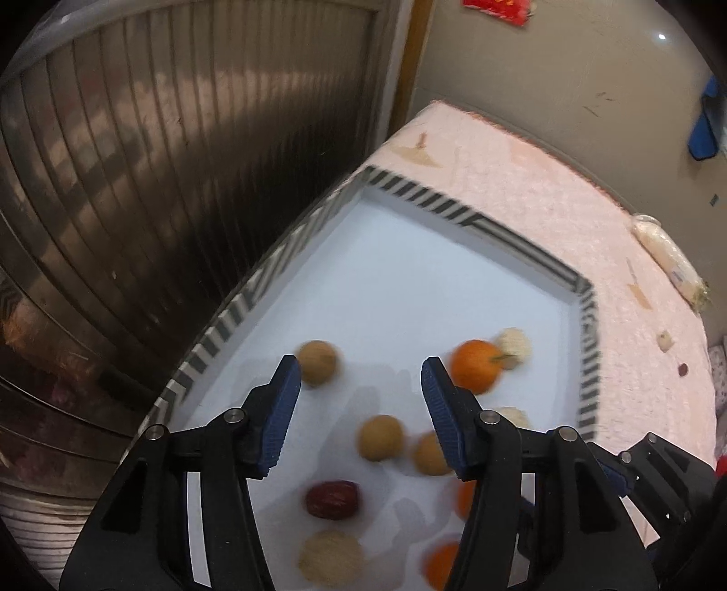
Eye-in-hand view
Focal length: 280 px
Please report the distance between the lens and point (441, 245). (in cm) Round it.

22 cm

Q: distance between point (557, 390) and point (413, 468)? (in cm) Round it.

13 cm

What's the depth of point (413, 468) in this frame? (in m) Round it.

0.13 m

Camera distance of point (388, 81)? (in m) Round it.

0.52 m

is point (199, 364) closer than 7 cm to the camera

No

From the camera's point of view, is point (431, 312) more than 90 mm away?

Yes

